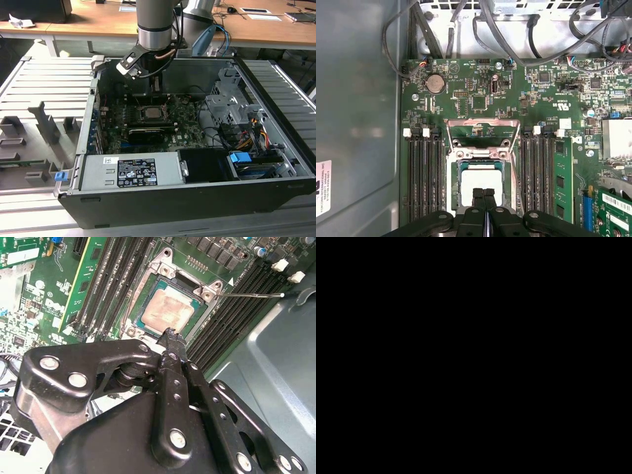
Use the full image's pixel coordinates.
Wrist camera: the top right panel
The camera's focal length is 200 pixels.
Q: Give the 3D distance separating the cpu cover at column 482, row 121 and the surface at column 425, row 160. Answer in inches.
A: 3.0 inches
Q: Give the 3D distance separating the surface at column 422, row 223 and the surface at column 513, row 168. Answer in inches.
A: 5.3 inches
Q: Give the 3D distance separating the surface at column 606, row 25 and the surface at column 569, row 162. Answer in inches.
A: 6.1 inches
Q: Give the 3D distance separating the surface at column 555, row 158 and the surface at column 577, row 54. Answer in inches.
A: 5.0 inches
Q: camera to the surface at column 606, row 25 distance pls
Answer in inches.
A: 8.3 inches
Q: Need depth of the cpu cover at column 482, row 121 from the camera. Answer in inches.
A: 8.5 inches
Q: Depth reading at the surface at column 569, row 162? Answer in inches.
A: 7.3 inches
